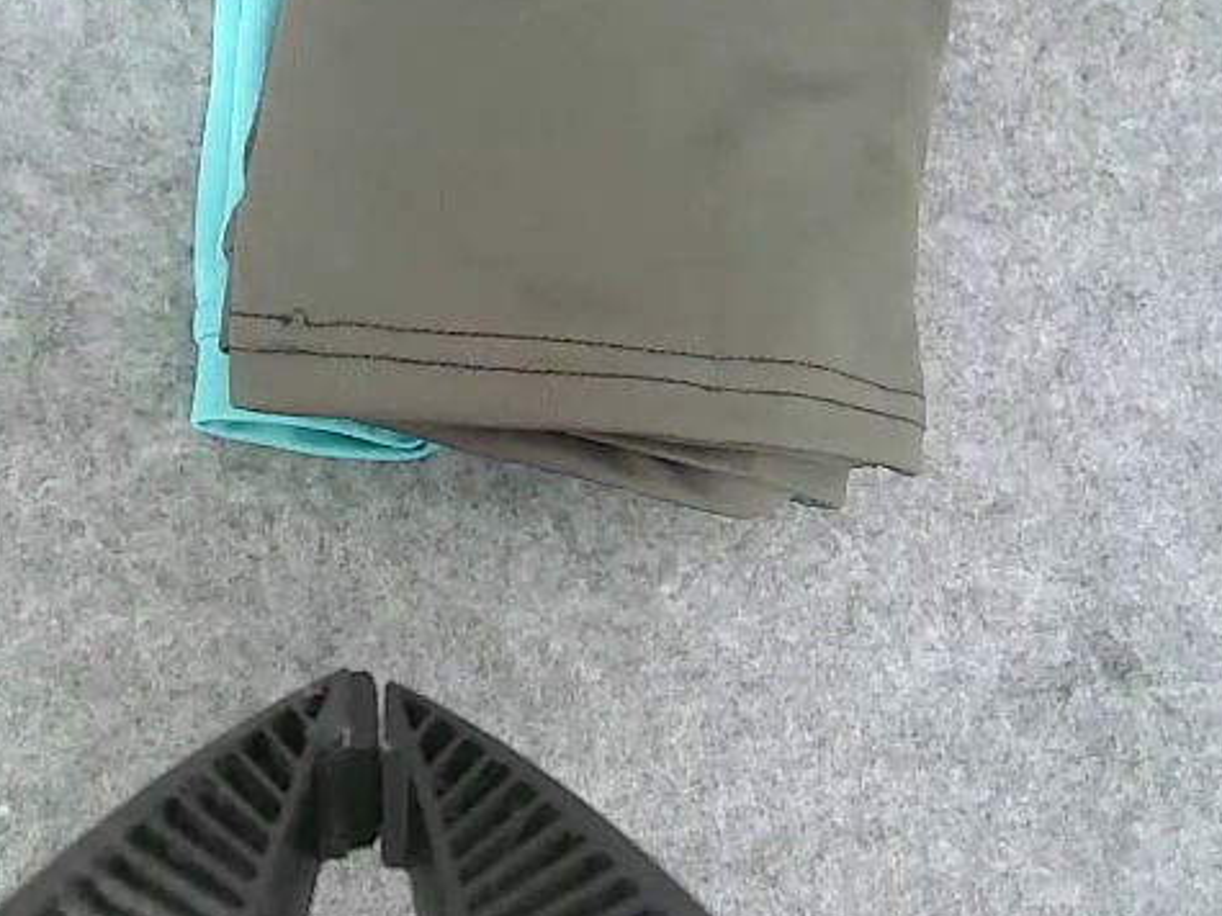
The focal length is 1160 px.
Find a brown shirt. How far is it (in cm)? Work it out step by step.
Pixel: (592, 160)
Opposite edges: (202, 158), (920, 215)
Apparent size = sqrt((920 - 202)**2 + (215 - 158)**2) = 720 px
Physical size ~ 16.1 cm
Distance = focal length * physical size / apparent size = 1160 * 16.1 / 720 = 25.9 cm
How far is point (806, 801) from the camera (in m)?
0.288
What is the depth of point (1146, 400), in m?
0.323
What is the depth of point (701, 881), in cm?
28.0
